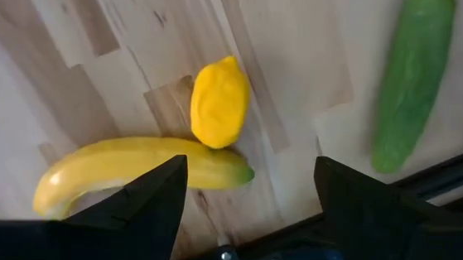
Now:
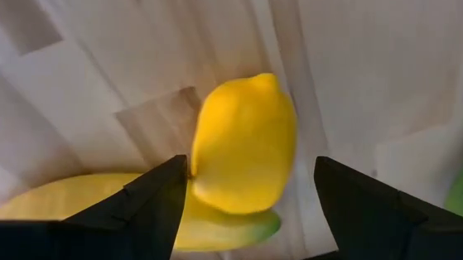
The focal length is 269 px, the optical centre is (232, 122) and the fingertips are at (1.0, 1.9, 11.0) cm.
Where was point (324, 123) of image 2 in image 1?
[273, 100]
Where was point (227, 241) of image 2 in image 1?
[215, 176]
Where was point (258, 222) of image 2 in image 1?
[234, 163]
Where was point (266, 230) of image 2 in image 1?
[241, 172]
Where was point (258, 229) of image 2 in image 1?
[236, 171]
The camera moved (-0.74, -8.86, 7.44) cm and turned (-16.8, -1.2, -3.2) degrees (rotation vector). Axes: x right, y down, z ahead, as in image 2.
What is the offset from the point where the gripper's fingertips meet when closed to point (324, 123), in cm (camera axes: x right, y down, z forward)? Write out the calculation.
Same point in image 1: (273, 100)
Lens distortion: small
With the camera's turn undone = (273, 100) rotated by (16.8, 1.2, 3.2) degrees = (285, 19)
Disparity in y = 19 − 123 = -104 px
Pixels from centre = 19 − 122 = -103 px
Depth = (focal length × move down − pixels from centre × move ahead) ÷ disparity = (269 × (-8.86) − (-103) × 7.44) ÷ (-104) = (-2383.34 − (-766.32)) ÷ (-104) = -1617.02 ÷ (-104) = 15.5 cm
Right of the camera = (x − centre x) × depth ÷ focal length = (324 − 232) × 15.5 ÷ 269 = 5.3 cm
Down from the camera = (y − centre y) × depth ÷ focal length = (123 − 122) × 15.5 ÷ 269 = 0.1 cm
From the fingertips = (right, down, depth) − fingertips = (5.3, 0.1, 15.5) − (1.0, 1.9, 11.0) = (4.3, -1.8, 4.5) cm
Would the fingertips close on that exact spot? no
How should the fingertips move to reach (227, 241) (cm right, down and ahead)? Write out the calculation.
Same point in image 1: (215, 176)
Lens distortion: small
With the camera's turn undone = (215, 176) rotated by (16.8, 1.2, 3.2) degrees = (220, 96)
Disparity in y = 96 − 241 = -145 px
Pixels from centre = 96 − 122 = -26 px
Depth = (focal length × move down − pixels from centre × move ahead) ÷ disparity = (269 × (-8.86) − (-26) × 7.44) ÷ (-145) = (-2383.34 − (-193.44)) ÷ (-145) = -2189.9 ÷ (-145) = 15.1 cm
Right of the camera = (x − centre x) × depth ÷ focal length = (227 − 232) × 15.1 ÷ 269 = -0.3 cm
Down from the camera = (y − centre y) × depth ÷ focal length = (241 − 122) × 15.1 ÷ 269 = 6.7 cm
From the fingertips = (right, down, depth) − fingertips = (-0.3, 6.7, 15.1) − (1.0, 1.9, 11.0) = (-1.3, 4.8, 4.1) cm
Would the fingertips close on that exact spot? no
